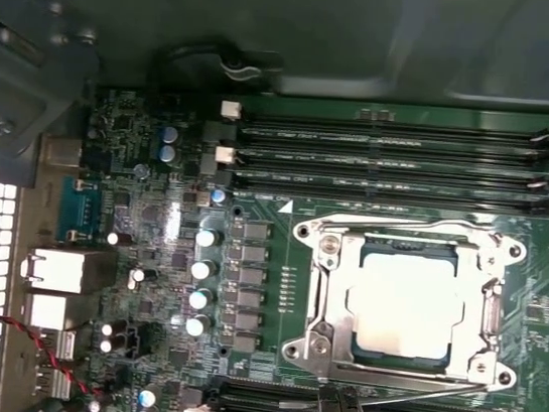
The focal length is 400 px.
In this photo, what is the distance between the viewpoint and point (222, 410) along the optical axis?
7.03 inches

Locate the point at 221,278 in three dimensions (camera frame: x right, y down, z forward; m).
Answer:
(-0.025, 0.035, 0.190)

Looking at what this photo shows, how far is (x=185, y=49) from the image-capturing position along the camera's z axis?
160 millimetres

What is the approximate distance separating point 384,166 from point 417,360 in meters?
0.087

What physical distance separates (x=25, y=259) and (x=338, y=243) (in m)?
0.138

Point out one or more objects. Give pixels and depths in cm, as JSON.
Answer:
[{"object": "silver cpu cover", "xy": [322, 306], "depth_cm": 17.9}]

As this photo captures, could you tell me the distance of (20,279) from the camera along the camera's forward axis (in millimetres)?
173

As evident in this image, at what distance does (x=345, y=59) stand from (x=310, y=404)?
0.148 metres

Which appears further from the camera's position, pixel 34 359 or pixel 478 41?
pixel 34 359

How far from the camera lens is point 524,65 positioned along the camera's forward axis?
0.469ft

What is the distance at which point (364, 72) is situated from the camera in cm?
16.4

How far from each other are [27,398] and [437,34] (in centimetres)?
22.7

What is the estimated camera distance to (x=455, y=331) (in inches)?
6.62

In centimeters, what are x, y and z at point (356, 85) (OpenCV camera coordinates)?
(3.6, -5.3, 17.7)

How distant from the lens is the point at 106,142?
0.666 feet

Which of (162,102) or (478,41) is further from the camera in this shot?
(162,102)

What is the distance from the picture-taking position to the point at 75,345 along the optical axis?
18.5 centimetres

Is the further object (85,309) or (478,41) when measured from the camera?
(85,309)
